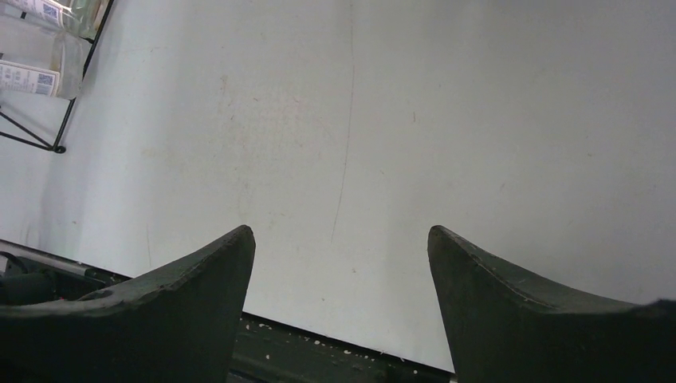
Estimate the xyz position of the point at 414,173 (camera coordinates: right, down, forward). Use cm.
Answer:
(7.2, -1.8, 33.5)

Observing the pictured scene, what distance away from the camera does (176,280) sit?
8.8cm

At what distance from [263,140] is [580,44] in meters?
0.323

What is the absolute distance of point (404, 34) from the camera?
1.152ft

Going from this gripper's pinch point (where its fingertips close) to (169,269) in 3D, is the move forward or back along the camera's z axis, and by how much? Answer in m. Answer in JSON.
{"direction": "back", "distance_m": 0.053}

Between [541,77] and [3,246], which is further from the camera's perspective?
[3,246]

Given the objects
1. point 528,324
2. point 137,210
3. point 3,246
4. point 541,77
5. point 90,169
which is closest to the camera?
point 528,324

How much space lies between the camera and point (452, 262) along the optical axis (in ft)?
0.379

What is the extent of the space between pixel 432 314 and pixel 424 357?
0.133 feet

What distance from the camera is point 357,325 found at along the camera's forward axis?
1.118 feet

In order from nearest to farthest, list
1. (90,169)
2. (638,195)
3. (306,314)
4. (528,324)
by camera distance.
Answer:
(528,324), (638,195), (306,314), (90,169)

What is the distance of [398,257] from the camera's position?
1.094 feet

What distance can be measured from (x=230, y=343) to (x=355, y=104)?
11.34 inches

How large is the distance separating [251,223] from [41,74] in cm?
33.0

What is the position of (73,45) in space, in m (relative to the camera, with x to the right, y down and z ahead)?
(-0.358, -0.197, 0.454)

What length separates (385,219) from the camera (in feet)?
1.119

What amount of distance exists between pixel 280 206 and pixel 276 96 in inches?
5.00

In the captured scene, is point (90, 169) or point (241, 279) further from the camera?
point (90, 169)

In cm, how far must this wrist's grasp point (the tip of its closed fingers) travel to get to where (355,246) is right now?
20.3

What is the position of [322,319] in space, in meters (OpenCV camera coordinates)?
(-0.019, 0.132, 0.354)

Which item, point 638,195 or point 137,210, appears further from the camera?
point 137,210

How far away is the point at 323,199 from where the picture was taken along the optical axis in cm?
36.5

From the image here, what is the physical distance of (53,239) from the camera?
1.637ft

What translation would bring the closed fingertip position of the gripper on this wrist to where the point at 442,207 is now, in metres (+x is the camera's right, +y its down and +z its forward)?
(0.096, -0.004, 0.174)

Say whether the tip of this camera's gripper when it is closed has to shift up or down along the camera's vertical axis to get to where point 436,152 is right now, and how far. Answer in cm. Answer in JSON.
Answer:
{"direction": "up", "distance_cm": 5.5}

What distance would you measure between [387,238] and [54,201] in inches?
19.77

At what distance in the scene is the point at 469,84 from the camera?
0.325m
